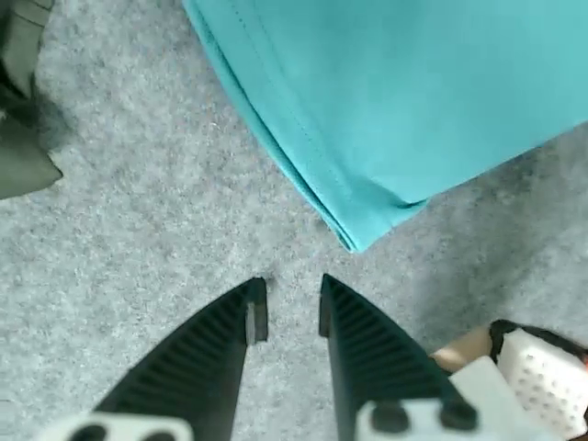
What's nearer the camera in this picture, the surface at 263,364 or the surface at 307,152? The surface at 307,152 is closest.
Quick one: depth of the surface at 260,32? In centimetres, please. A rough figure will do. Roughly 16 cm from the viewpoint.
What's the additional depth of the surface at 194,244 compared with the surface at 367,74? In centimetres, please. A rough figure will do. Looks like 3 cm.
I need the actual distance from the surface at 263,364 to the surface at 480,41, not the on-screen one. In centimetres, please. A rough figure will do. 19 cm or so.
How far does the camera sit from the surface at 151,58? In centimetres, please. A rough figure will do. 17 cm, roughly.
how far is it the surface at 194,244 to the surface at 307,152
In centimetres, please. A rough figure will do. That's roughly 7 cm.
